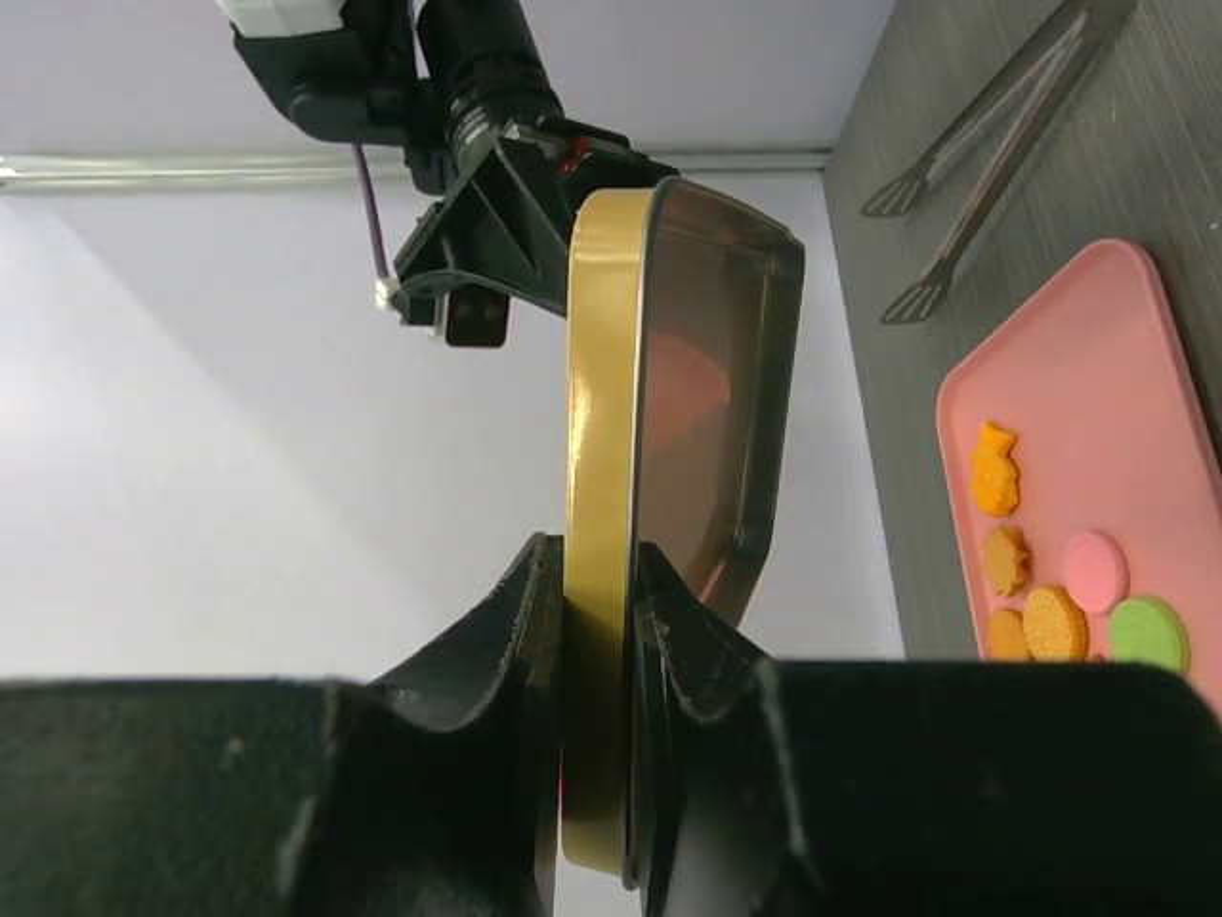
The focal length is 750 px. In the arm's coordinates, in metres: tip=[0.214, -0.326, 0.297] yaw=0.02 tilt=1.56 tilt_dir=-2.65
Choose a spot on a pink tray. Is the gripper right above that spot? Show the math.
Pink tray: pixel (1083, 373)
Spot straight below the gripper: right of the image
Offset right in the image ~ -0.119 m
Offset up in the image ~ -0.236 m
Image right, in the arm's axes = (cos(yaw), sin(yaw)) = (cos(0.02), sin(0.02)) = (1.000, 0.020)
Image up, in the arm's axes = (-sin(yaw), cos(yaw)) = (-0.020, 1.000)
Move = offset right * image right + offset up * image up = -0.119 * (1.000, 0.020) + (-0.236) * (-0.020, 1.000) = (-0.114, -0.238) m
New position = tip + move = (0.214, -0.326) + (-0.114, -0.238) = (0.100, -0.564) m
Length of the move = sqrt((-0.114)**2 + (-0.238)**2) = 0.264 m
Lined up (within 0.02 m)? 0.264 >= 0.02, so no
